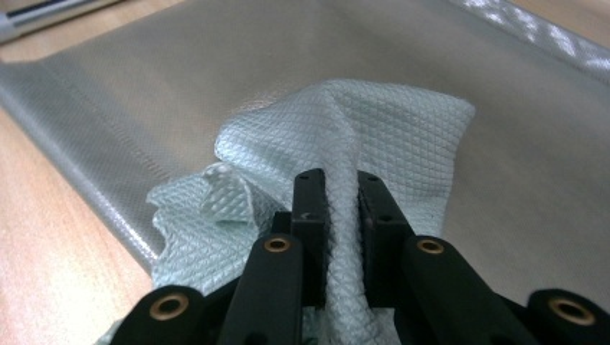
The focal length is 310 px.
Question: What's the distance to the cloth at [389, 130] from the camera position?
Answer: Estimated at 9.0 centimetres.

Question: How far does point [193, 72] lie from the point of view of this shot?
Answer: About 16.1 centimetres from the camera.

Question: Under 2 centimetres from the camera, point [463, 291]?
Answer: no

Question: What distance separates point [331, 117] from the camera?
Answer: About 8.6 centimetres.

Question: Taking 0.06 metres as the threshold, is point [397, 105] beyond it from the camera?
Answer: yes

